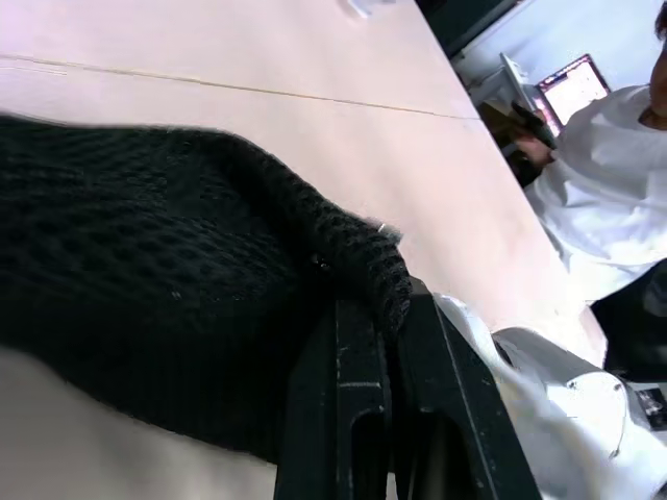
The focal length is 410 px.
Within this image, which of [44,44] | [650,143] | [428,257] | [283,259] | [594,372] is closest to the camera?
[283,259]

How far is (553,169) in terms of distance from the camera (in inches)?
37.09

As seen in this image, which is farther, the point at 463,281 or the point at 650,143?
the point at 650,143

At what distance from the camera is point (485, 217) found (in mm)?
472

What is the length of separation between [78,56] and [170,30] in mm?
67

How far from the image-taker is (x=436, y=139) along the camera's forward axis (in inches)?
18.48

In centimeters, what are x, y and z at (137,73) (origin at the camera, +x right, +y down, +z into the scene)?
(-10.0, -9.2, 20.8)

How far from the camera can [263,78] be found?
28.3 cm

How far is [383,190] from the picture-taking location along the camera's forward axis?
0.33 meters

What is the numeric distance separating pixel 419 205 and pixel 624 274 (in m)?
0.80

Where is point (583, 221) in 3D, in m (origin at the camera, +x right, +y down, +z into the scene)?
(0.554, -0.068, 0.901)

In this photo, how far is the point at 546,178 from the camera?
0.95 metres

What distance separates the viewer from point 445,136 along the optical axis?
0.49 metres

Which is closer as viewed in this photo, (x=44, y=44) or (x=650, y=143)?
(x=44, y=44)

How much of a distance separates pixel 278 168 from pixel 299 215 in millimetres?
17

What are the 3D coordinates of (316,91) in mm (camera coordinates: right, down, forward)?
(-13, -128, 326)

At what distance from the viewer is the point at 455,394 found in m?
0.06

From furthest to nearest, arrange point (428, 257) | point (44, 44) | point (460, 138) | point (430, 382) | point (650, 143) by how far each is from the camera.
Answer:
point (650, 143) → point (460, 138) → point (428, 257) → point (44, 44) → point (430, 382)

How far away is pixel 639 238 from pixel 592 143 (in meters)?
0.23

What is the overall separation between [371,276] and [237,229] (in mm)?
38

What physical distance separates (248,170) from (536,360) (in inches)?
4.05

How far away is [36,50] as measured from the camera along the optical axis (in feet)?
0.57

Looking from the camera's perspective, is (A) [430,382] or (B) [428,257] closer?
(A) [430,382]
